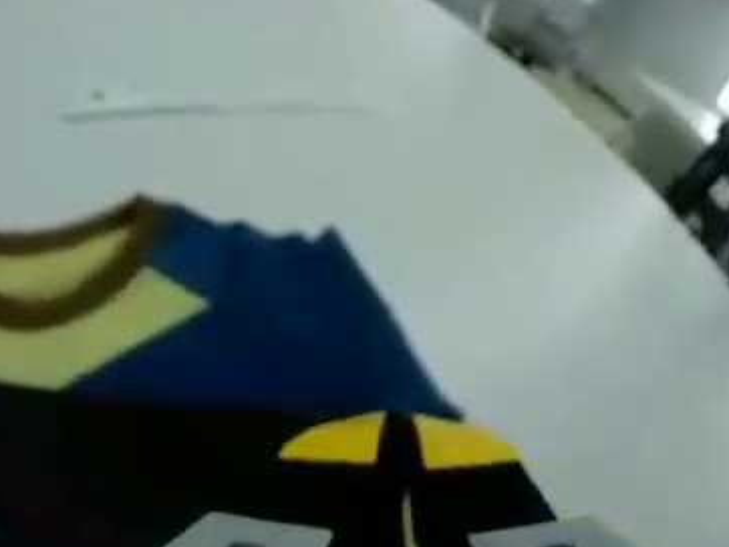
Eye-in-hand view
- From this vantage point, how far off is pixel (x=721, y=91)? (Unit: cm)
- Close to 281.6 centimetres.
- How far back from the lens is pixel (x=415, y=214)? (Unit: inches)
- Roughly 12.9 inches.
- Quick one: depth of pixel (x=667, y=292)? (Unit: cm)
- I'd say 38.3 centimetres.
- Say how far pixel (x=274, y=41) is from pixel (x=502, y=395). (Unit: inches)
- Estimated: 17.8 inches.
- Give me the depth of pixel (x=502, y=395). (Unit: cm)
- Roughly 24.5 centimetres from the viewpoint.
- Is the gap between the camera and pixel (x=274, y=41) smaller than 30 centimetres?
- no
